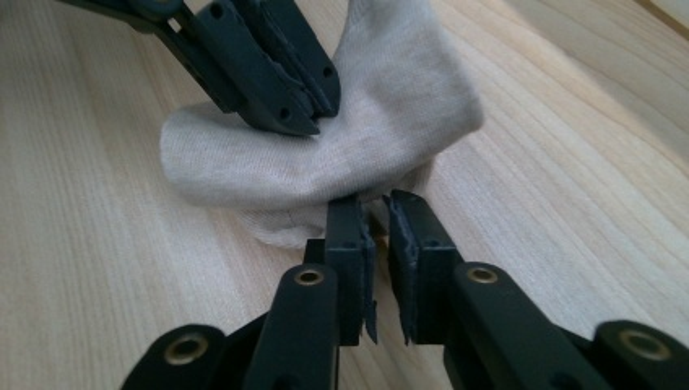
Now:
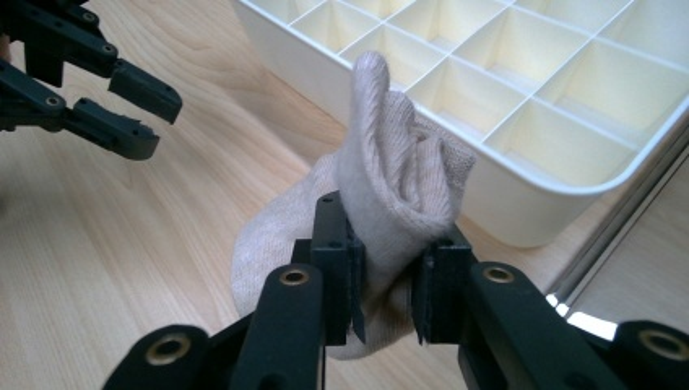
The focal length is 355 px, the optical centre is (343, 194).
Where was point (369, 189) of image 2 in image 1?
moved
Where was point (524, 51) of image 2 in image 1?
out of view
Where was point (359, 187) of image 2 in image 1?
moved
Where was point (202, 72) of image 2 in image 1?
out of view
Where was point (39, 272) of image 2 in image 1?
[50, 69]
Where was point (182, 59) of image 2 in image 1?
out of view
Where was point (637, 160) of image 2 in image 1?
out of view
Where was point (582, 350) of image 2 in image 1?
on the gripper
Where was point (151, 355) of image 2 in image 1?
on the gripper
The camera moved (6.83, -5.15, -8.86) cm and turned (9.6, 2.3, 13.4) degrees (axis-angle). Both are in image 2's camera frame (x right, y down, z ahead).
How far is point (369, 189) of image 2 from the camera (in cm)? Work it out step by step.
Same point in image 1: it moved, so can't triangulate
Estimated depth ≈ 7.5 cm
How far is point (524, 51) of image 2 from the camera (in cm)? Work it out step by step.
Same point in image 1: out of view, so can't triangulate
Estimated depth ≈ 25.1 cm
